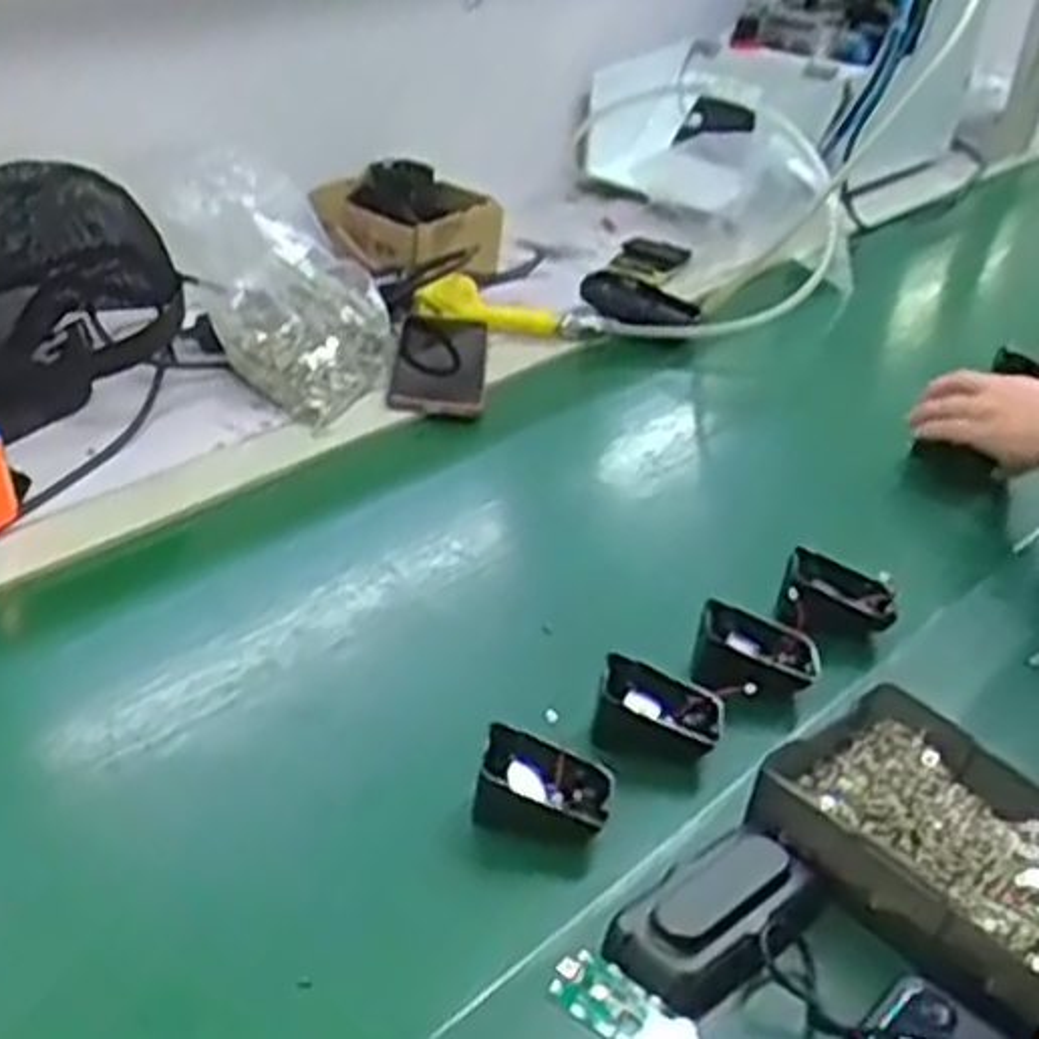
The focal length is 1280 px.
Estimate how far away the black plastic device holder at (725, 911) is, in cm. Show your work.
Endpoints: (636, 982), (794, 855)
Actual size ≈ 9.1 cm
Apparent size = √((794 − 636)² + (982 − 855)²) = 203 px
Distance from the camera = focal length × actual size ÷ apparent size = 1280 × 9.1 ÷ 203 = 57.4 cm
